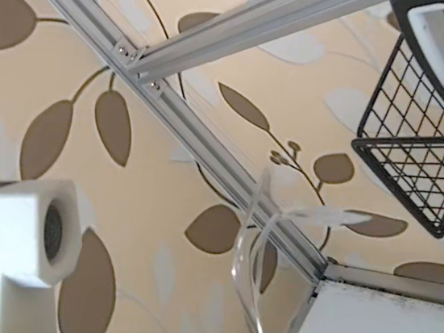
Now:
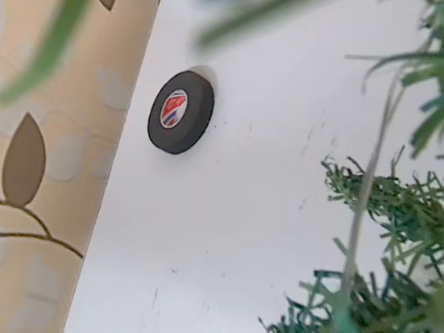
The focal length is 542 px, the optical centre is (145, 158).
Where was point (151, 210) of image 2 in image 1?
out of view
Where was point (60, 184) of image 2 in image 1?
out of view
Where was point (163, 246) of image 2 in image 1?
out of view
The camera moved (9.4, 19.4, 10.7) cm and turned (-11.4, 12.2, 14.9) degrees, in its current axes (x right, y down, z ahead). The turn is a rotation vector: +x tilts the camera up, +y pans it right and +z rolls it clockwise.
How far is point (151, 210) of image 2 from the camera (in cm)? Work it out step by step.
Match in image 1: out of view, so can't triangulate
Estimated depth: about 59.2 cm
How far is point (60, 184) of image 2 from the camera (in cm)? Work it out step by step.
Match in image 1: out of view, so can't triangulate
Estimated depth: about 74.8 cm
